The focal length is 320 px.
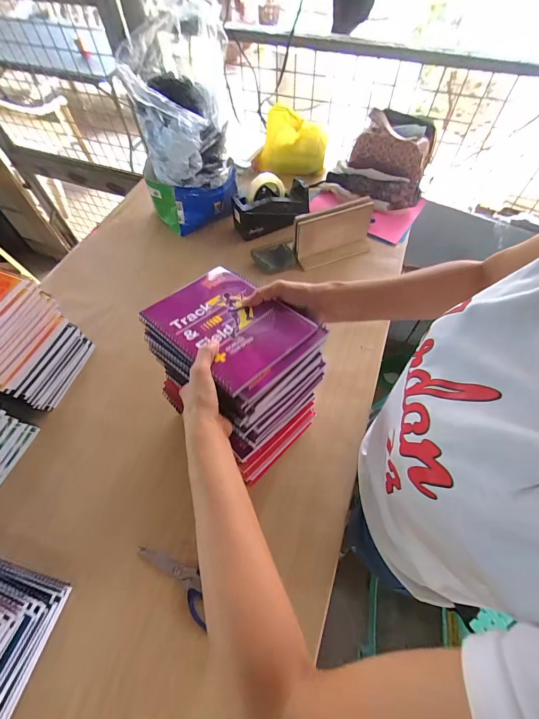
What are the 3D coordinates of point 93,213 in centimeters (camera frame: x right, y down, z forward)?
(-102.4, -85.0, 184.1)

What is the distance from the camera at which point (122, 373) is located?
691 mm

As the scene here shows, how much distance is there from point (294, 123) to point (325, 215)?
340mm

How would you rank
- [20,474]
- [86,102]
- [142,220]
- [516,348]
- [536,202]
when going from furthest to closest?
1. [86,102]
2. [536,202]
3. [142,220]
4. [20,474]
5. [516,348]

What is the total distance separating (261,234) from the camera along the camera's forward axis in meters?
0.887

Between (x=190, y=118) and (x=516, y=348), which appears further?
(x=190, y=118)

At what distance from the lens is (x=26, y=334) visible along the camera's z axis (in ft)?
1.702

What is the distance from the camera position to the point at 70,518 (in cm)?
55.0

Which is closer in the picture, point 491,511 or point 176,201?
point 491,511

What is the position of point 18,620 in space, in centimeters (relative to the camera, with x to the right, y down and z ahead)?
(-27.8, 28.9, 35.0)

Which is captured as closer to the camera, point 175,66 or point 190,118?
point 190,118

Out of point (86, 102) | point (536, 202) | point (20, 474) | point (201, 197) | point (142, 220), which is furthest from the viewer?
point (86, 102)

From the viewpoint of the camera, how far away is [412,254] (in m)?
1.239

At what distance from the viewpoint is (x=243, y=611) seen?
0.218 meters

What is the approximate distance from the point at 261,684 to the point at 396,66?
4.337 ft

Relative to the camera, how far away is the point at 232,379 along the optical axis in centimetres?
35.7

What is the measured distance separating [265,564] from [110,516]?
0.432 meters

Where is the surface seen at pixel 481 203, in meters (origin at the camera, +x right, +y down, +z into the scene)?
(0.726, -0.532, 1.080)

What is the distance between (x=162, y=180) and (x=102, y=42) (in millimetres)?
699

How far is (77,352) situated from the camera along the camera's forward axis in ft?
2.129

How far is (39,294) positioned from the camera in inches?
20.26

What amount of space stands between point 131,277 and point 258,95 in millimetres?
756

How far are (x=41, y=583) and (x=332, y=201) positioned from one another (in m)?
1.131
